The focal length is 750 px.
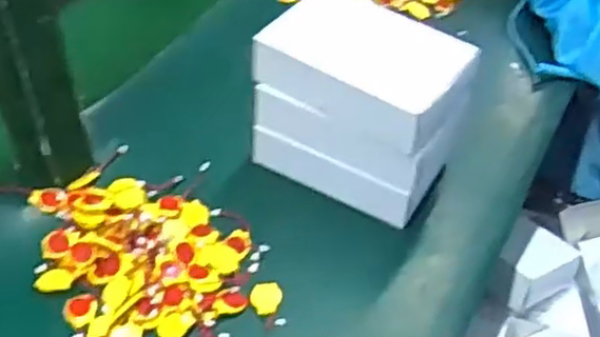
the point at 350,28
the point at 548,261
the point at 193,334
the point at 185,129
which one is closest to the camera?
the point at 193,334

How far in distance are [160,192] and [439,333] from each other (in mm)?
236

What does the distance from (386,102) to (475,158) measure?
18.1 centimetres

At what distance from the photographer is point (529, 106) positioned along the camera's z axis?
0.692 m

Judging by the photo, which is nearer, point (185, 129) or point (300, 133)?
point (300, 133)

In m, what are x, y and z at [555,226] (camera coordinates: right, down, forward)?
(0.266, 0.061, 0.768)

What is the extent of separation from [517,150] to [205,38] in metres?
0.299

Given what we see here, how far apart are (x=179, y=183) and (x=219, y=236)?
0.063 meters

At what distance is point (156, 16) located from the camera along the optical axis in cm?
83.5

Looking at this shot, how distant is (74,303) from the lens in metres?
0.510

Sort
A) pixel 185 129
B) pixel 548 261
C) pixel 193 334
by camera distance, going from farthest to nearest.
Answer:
pixel 548 261, pixel 185 129, pixel 193 334

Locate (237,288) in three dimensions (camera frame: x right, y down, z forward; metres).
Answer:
(-0.043, 0.083, 0.522)

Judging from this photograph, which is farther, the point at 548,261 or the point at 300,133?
the point at 548,261

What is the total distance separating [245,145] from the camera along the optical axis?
0.620 metres

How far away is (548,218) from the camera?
776mm

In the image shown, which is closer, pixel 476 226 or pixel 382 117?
pixel 382 117

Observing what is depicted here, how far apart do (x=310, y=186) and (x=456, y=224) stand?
0.119 m

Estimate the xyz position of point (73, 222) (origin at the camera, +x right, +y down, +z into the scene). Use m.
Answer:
(-0.163, 0.039, 0.546)

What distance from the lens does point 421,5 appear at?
2.613ft

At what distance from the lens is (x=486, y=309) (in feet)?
2.265

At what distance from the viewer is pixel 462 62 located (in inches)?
20.65

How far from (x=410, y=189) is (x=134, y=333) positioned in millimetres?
216

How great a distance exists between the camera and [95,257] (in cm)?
52.8
